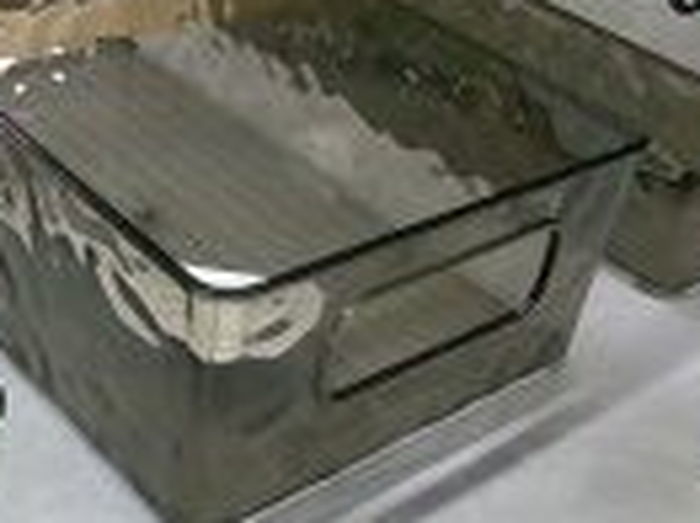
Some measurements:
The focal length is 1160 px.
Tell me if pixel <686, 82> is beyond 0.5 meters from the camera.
Nope.
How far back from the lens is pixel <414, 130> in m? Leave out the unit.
0.393
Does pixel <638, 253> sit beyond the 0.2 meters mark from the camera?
Yep.
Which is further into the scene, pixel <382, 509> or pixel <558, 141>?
pixel <558, 141>
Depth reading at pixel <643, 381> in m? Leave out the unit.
0.363
